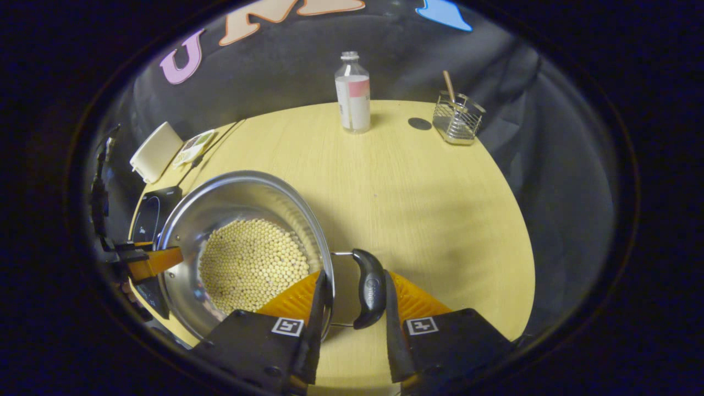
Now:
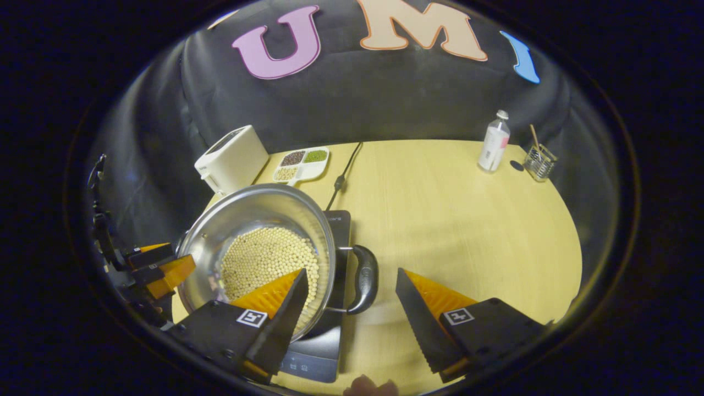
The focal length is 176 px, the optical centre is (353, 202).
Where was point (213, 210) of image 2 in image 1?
[183, 207]
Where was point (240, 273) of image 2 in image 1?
[222, 274]
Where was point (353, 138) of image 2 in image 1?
hidden
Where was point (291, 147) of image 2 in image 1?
hidden
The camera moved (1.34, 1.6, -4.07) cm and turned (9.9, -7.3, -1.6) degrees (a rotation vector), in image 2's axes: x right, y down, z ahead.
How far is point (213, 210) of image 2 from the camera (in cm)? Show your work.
Same point in image 1: (183, 207)
Lens distortion: too large to triangulate
Depth ≈ 22.6 cm
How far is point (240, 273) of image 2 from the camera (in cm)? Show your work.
Same point in image 1: (222, 274)
Lens distortion: too large to triangulate
Depth ≈ 22.0 cm
